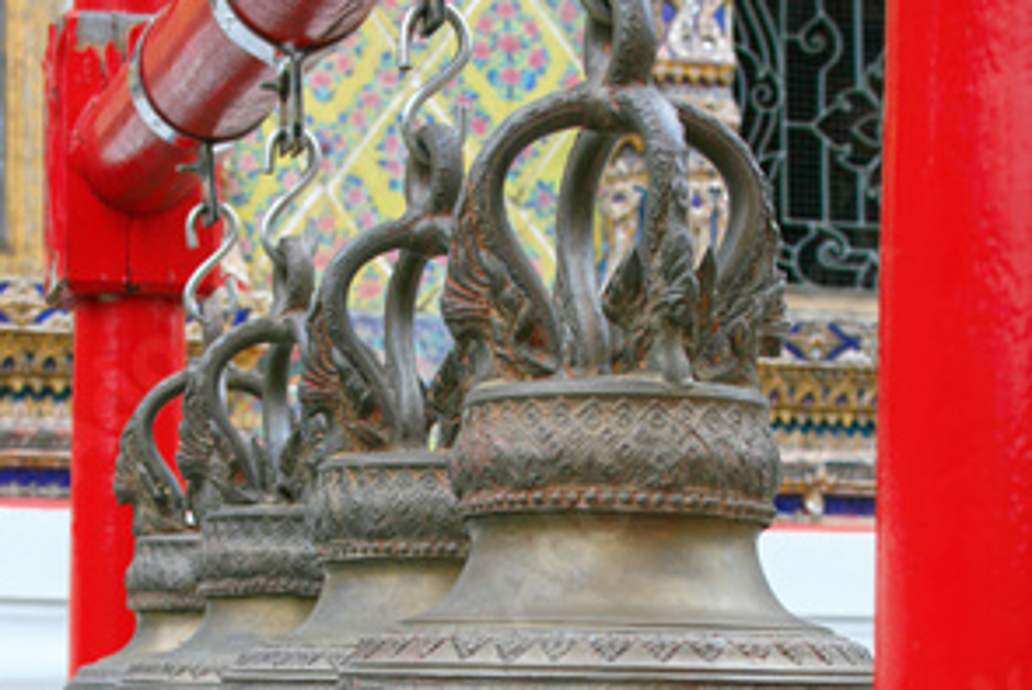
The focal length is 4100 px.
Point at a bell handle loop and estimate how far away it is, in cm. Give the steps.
Position in the image: (516, 285)
Endpoints: (509, 376), (648, 85)
Size in pixels = √((648 - 509)² + (376 - 85)²) = 322 px
Real size ≈ 19.2 cm
Distance = focal length × real size / size in pixels = 4100 × 19.2 / 322 = 244.5 cm
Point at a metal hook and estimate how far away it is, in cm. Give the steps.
Position in the image: (439, 78)
Endpoints: (411, 148), (446, 5)
Size in pixels = √((446 - 411)² + (148 - 5)²) = 147 px
Real size ≈ 9.9 cm
Distance = focal length × real size / size in pixels = 4100 × 9.9 / 147 = 276.1 cm
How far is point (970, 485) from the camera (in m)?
2.122
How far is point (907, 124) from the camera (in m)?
2.169
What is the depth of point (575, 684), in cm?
236.1
